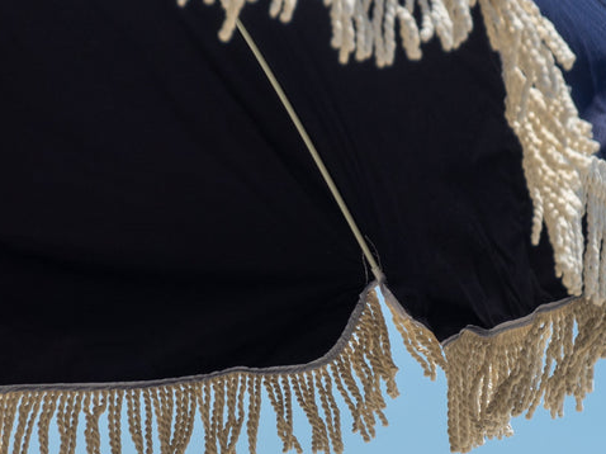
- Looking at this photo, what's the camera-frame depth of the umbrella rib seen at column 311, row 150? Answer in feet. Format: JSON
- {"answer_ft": 6.0}
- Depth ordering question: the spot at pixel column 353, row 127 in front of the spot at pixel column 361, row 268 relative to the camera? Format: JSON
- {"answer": true}
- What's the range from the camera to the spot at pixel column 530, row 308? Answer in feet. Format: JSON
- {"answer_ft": 5.9}
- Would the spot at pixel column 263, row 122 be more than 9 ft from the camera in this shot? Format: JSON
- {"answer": false}
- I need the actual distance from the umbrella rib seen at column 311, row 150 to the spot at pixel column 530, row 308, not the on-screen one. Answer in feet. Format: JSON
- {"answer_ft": 0.7}
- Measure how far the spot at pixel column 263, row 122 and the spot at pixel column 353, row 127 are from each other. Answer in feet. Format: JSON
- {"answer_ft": 0.6}
